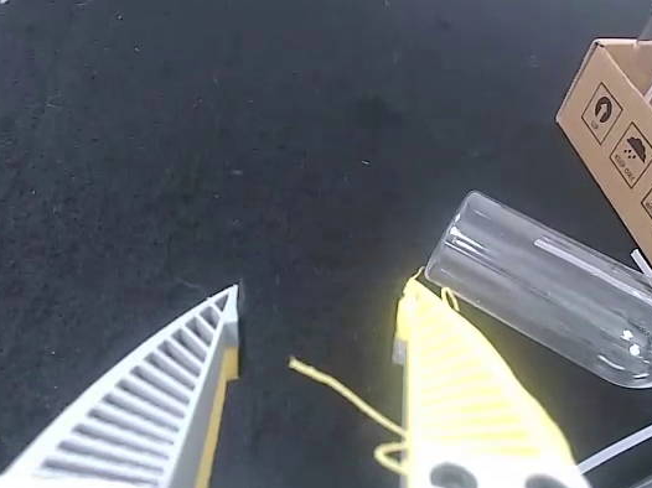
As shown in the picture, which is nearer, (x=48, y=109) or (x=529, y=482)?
(x=529, y=482)

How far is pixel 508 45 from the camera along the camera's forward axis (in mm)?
393

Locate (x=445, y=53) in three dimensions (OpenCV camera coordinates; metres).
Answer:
(0.081, -0.129, 0.379)

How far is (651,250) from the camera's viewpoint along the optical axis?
0.927 feet

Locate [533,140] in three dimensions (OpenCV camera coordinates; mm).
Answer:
(120, -60, 329)

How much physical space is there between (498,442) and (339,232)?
0.599 feet

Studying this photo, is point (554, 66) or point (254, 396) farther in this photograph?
point (554, 66)

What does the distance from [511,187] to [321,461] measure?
177 mm

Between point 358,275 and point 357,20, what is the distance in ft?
0.736

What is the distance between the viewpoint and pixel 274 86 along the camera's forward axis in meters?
0.336

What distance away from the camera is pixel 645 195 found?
287 mm

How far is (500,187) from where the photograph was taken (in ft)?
0.988

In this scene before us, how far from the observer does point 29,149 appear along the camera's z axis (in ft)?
0.912

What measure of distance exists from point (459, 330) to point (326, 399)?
110 millimetres

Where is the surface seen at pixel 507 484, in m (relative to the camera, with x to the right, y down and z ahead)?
(0.025, 0.033, 0.081)

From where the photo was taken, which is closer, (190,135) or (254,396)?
(254,396)

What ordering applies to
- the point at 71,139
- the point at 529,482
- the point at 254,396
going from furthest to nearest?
the point at 71,139
the point at 254,396
the point at 529,482

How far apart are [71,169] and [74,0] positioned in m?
0.169

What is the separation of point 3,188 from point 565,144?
0.301m

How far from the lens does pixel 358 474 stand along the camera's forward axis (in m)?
0.199

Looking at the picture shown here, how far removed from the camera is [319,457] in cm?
20.1

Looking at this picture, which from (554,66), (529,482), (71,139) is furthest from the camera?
(554,66)

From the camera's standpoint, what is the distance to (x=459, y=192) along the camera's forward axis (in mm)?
295
